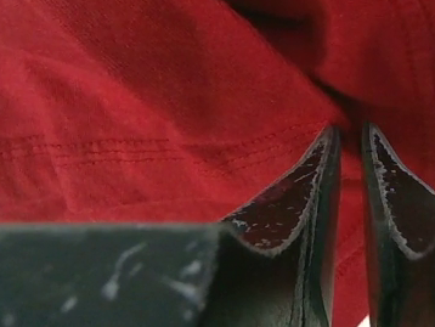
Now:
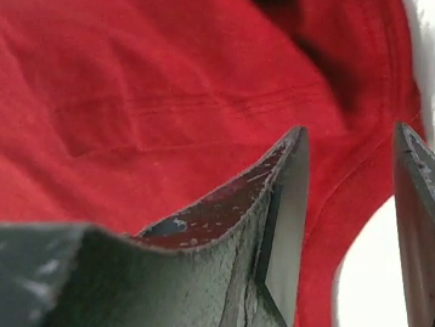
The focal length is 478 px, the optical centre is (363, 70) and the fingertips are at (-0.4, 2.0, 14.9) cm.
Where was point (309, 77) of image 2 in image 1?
[322, 116]
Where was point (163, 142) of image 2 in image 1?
[105, 201]
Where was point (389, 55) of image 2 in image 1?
out of view
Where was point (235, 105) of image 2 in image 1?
[211, 158]
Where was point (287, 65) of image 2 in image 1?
[294, 104]
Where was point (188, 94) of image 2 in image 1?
[146, 138]
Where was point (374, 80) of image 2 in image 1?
[414, 131]
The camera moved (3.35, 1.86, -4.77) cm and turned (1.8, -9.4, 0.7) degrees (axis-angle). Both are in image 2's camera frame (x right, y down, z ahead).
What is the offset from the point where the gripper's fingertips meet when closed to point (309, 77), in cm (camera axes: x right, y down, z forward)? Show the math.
Same point in image 1: (322, 116)
Lens distortion: small
With the camera's turn undone = (322, 116) rotated by (-1.8, 9.4, -0.7) degrees = (401, 131)
Parallax in x = 401 - 309 = 92 px
Pixels from centre = 401 - 363 = 38 px
Depth = (focal length * move right - pixels from centre * move ahead) / parallax = (478 * 3.35 - 38 * (-4.77)) / 92 = (1601.3 - (-181.26)) / 92 = 1782.56 / 92 = 19.4 cm
Right of the camera = (x - centre x) * depth / focal length = (309 - 363) * 19.4 / 478 = -2.2 cm
Down from the camera = (y - centre y) * depth / focal length = (77 - 70) * 19.4 / 478 = 0.3 cm
From the fingertips = (right, down, depth) - fingertips = (-2.2, 0.3, 19.4) - (-0.4, 2.0, 14.9) = (-1.8, -1.7, 4.5) cm
Is that point where the fingertips would close? no
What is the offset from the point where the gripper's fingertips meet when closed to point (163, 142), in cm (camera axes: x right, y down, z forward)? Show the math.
Same point in image 1: (105, 201)
Lens distortion: small
With the camera's turn undone = (105, 201) rotated by (-1.8, 9.4, -0.7) degrees = (199, 210)
Parallax in y = 210 - 142 = 68 px
Pixels from centre = 210 - 70 = 140 px
Depth = (focal length * move down - pixels from centre * move ahead) / parallax = (478 * 1.86 - 140 * (-4.77)) / 68 = (889.08 - (-667.8)) / 68 = 1556.88 / 68 = 22.9 cm
Right of the camera = (x - centre x) * depth / focal length = (163 - 363) * 22.9 / 478 = -9.6 cm
Down from the camera = (y - centre y) * depth / focal length = (142 - 70) * 22.9 / 478 = 3.4 cm
From the fingertips = (right, down, depth) - fingertips = (-9.6, 3.4, 22.9) - (-0.4, 2.0, 14.9) = (-9.2, 1.4, 8.0) cm
Is that point where the fingertips would close? no
